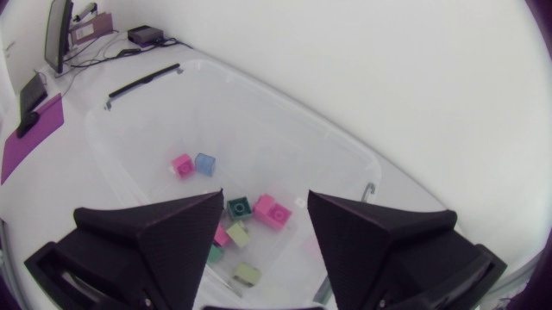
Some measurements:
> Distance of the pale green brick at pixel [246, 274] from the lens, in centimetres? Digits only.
22.5
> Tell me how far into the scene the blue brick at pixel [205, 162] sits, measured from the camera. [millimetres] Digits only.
310
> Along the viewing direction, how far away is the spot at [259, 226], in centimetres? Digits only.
28.9
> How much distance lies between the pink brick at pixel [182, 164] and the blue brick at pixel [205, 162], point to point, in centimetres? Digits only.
3.9
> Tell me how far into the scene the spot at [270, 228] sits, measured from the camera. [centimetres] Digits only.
29.0
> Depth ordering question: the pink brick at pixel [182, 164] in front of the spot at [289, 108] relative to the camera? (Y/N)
Y
